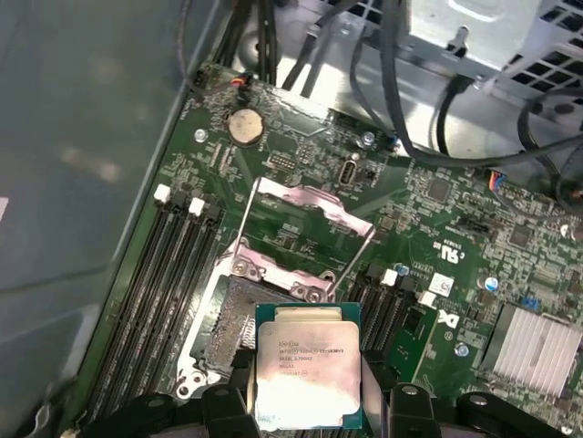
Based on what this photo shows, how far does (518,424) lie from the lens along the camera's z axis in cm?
9.3

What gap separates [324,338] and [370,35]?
19.1 cm

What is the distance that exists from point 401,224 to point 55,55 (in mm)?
185

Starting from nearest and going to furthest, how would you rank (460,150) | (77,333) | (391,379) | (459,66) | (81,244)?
(391,379) < (459,66) < (81,244) < (77,333) < (460,150)

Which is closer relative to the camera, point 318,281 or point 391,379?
point 391,379

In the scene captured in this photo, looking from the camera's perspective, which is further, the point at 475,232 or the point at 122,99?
the point at 475,232

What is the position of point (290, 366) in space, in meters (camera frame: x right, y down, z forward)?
(0.000, 0.060, 0.150)

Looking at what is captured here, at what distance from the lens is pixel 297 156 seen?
0.22 m

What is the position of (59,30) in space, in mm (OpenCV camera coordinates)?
(-67, -56, 105)

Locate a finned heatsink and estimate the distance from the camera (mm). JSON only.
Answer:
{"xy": [536, 343], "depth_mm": 211}

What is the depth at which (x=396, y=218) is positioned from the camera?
0.22 m

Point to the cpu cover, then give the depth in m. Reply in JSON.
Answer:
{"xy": [315, 198], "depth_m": 0.215}

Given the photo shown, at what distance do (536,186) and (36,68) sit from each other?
26.8 centimetres

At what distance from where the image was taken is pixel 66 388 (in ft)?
0.69

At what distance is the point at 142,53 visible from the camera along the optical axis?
15.5 cm

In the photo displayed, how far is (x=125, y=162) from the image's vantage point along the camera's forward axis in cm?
17.9

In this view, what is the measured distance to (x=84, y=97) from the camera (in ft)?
0.42

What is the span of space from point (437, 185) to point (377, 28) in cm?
10.6

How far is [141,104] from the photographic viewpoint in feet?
0.56
